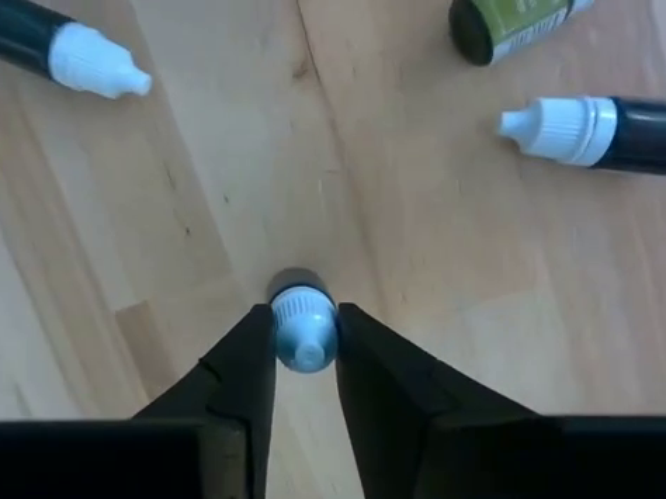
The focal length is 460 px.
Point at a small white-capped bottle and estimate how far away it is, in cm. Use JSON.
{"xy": [642, 135], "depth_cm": 11.1}
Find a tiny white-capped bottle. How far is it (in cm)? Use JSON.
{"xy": [27, 34], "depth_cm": 12.2}
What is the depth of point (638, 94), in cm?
12.4
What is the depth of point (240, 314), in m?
0.15
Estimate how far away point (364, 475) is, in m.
0.08
